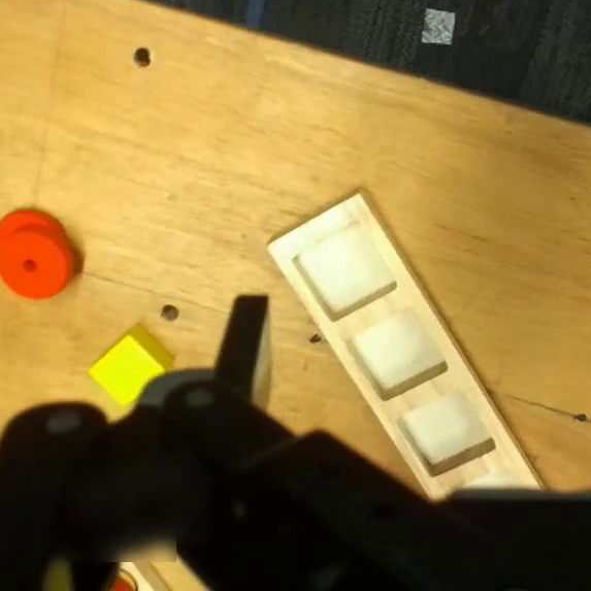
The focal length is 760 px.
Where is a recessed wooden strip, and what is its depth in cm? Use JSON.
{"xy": [367, 317], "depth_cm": 37.8}
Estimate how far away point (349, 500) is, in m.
0.09
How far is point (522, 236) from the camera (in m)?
0.36
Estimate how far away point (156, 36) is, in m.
0.35
